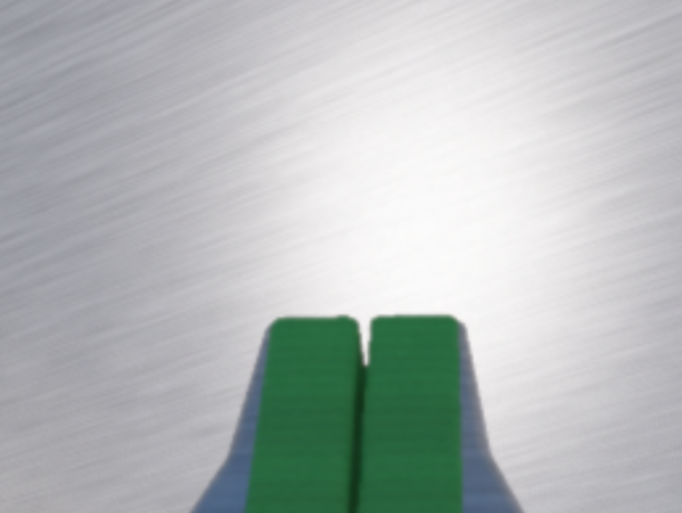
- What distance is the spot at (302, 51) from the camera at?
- 456 mm
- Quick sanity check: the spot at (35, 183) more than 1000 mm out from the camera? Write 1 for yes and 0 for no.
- 0
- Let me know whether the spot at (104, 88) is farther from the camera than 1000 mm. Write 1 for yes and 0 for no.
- 0
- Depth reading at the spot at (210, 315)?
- 582 mm
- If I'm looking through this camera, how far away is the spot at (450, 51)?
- 450 mm
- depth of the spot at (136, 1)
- 445 mm
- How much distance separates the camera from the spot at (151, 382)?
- 627 mm
